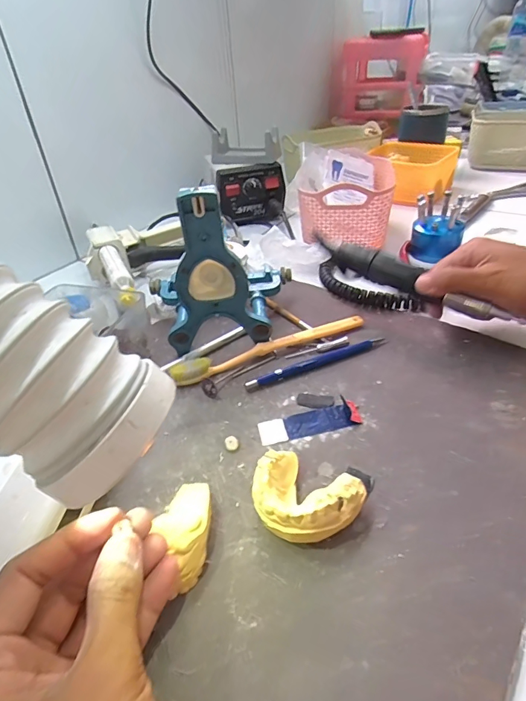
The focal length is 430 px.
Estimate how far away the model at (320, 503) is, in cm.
25.0
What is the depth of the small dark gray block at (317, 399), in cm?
33.7
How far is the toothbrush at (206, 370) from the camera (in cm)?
39.0
